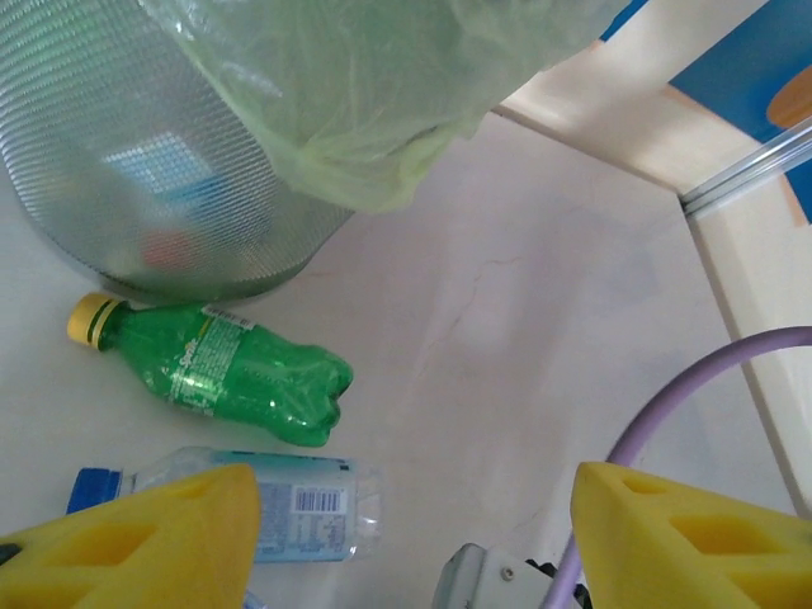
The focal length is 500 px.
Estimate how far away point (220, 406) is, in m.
0.28
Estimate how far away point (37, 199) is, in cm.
26.2
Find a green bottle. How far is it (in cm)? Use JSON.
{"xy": [212, 362], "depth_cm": 27.4}
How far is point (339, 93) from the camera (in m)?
0.15
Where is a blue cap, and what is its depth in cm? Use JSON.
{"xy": [97, 485], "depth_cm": 23.8}
